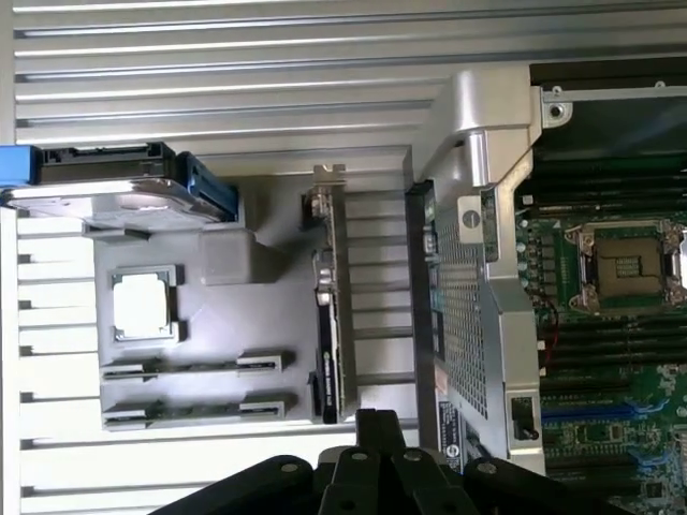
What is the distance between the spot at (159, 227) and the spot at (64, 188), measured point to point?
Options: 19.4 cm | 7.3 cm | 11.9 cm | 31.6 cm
11.9 cm
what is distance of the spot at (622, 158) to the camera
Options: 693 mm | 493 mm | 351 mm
351 mm
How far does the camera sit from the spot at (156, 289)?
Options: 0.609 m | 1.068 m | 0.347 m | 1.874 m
0.347 m
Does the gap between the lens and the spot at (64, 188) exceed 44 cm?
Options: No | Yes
No
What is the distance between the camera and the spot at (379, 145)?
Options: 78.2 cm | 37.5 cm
37.5 cm
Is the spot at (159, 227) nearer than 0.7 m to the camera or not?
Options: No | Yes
Yes
